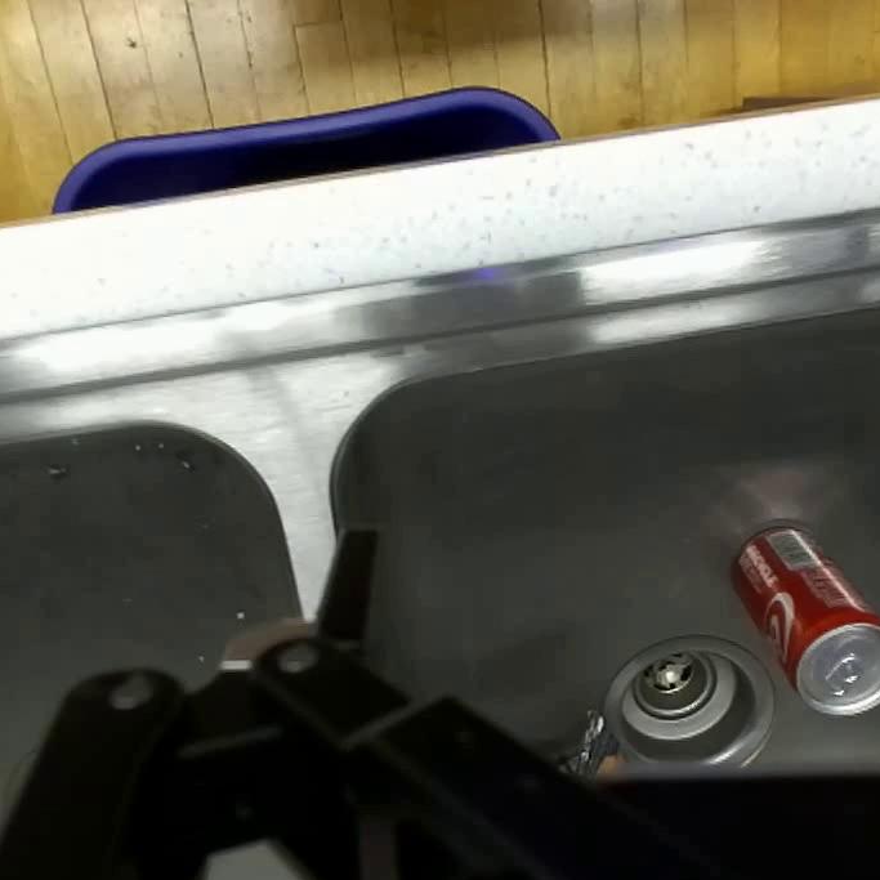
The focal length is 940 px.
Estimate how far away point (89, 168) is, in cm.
67.0
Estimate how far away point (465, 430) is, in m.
0.513
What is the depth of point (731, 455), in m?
0.533
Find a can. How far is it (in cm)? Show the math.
Position in the image: (839, 652)
Endpoints: (762, 529), (871, 707)
Size in the image = sqrt((871 - 762)^2 + (707 - 529)^2) = 209 px
True size: about 11.4 cm
Depth = focal length * true size / size in the image = 940 * 11.4 / 209 = 51.3 cm
